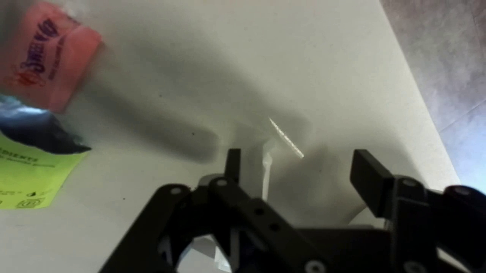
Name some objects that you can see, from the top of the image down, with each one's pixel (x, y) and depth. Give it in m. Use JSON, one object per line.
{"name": "pink sweetener packet", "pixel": [43, 64], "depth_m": 0.117}
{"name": "green tea bag packet", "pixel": [31, 177], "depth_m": 0.130}

